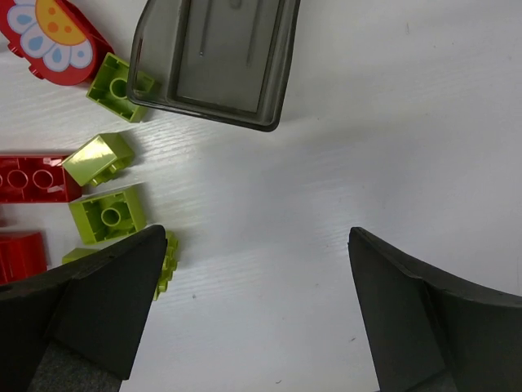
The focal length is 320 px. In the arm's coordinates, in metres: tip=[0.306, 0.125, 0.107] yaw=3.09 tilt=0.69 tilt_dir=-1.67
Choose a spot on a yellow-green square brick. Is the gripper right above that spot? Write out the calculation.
Yellow-green square brick: at (118, 86)
Spot straight below the gripper: (256, 196)
Error right in the image ≈ -0.088 m
Error up in the image ≈ 0.077 m
Image right, in the arm's axes = (cos(yaw), sin(yaw)) = (cos(3.09), sin(3.09)) = (-0.999, 0.052)
Image up, in the arm's axes = (-sin(yaw), cos(yaw)) = (-0.052, -0.999)
Move = error right × image right + error up × image up = -0.088 × (-0.999, 0.052) + 0.077 × (-0.052, -0.999) = (0.084, -0.081) m
Goal = tip + move = (0.306, 0.125) + (0.084, -0.081) = (0.390, 0.044) m
Distance to move = √(0.084² + (-0.081)²) = 0.117 m
Lined up (within 0.02 m)? 0.117 ≥ 0.02, so no
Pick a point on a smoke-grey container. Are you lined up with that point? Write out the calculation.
Smoke-grey container: at (216, 57)
Spot straight below the gripper: (256, 196)
Error right in the image ≈ -0.028 m
Error up in the image ≈ 0.099 m
Image right, in the arm's axes = (cos(yaw), sin(yaw)) = (cos(3.09), sin(3.09)) = (-0.999, 0.052)
Image up, in the arm's axes = (-sin(yaw), cos(yaw)) = (-0.052, -0.999)
Move = error right × image right + error up × image up = -0.028 × (-0.999, 0.052) + 0.099 × (-0.052, -0.999) = (0.023, -0.100) m
Goal = tip + move = (0.306, 0.125) + (0.023, -0.100) = (0.329, 0.025) m
Distance to move = √(0.023² + (-0.100)²) = 0.103 m
Lined up (within 0.02 m)? 0.103 ≥ 0.02, so no
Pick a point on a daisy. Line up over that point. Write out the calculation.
Daisy: at (49, 36)
Spot straight below the gripper: (256, 196)
Error right in the image ≈ -0.119 m
Error up in the image ≈ 0.101 m
Image right, in the arm's axes = (cos(yaw), sin(yaw)) = (cos(3.09), sin(3.09)) = (-0.999, 0.052)
Image up, in the arm's axes = (-sin(yaw), cos(yaw)) = (-0.052, -0.999)
Move = error right × image right + error up × image up = -0.119 × (-0.999, 0.052) + 0.101 × (-0.052, -0.999) = (0.114, -0.107) m
Goal = tip + move = (0.306, 0.125) + (0.114, -0.107) = (0.420, 0.018) m
Distance to move = √(0.114² + (-0.107)²) = 0.156 m
Already lined up (within 0.02 m)? 0.156 ≥ 0.02, so no
